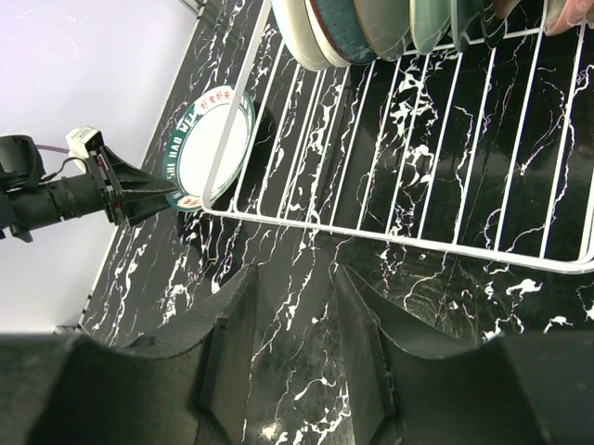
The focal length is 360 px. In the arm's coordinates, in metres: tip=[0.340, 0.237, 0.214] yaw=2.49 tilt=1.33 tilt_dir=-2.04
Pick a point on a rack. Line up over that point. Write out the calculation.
Rack: pixel (484, 254)
Spot straight below the gripper: (443, 324)
Offset right in the image: about 0.042 m
Offset up in the image: about 0.051 m
Image right, in the arm's axes = (cos(yaw), sin(yaw)) = (cos(2.49), sin(2.49)) = (-0.795, 0.606)
Image up, in the arm's axes = (-sin(yaw), cos(yaw)) = (-0.606, -0.795)
Move = offset right * image right + offset up * image up = 0.042 * (-0.795, 0.606) + 0.051 * (-0.606, -0.795) = (-0.064, -0.015) m
Goal = tip + move = (0.340, 0.237) + (-0.064, -0.015) = (0.276, 0.222) m
Length of the move = sqrt((-0.064)^2 + (-0.015)^2) = 0.066 m
Lined up to begin with (within 0.02 m)? 0.066 >= 0.02, so no
